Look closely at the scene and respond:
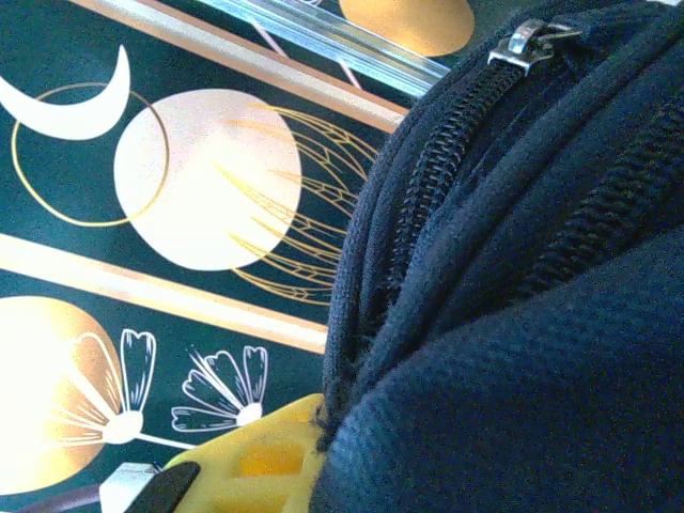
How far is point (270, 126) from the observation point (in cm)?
59.8

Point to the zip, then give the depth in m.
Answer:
(534, 39), 0.108 m

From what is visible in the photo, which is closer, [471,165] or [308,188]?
[471,165]

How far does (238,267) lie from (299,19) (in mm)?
353

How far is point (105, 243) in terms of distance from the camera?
554 mm

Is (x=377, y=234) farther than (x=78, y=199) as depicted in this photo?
No

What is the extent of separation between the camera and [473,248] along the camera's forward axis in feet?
0.24

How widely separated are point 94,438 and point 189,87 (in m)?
0.49

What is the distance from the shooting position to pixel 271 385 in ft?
2.04

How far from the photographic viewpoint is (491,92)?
0.337 ft

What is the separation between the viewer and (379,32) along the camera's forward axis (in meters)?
0.58

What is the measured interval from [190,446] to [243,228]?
1.051 feet

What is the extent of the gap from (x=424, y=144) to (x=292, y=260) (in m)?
0.53

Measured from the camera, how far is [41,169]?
526 mm

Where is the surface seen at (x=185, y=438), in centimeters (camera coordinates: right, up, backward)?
(-22.2, -25.3, -59.7)

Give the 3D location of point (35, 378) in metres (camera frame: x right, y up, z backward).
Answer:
(-0.397, -0.153, -0.542)

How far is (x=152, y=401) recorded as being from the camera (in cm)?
58.3

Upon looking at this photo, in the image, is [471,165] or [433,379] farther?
[471,165]
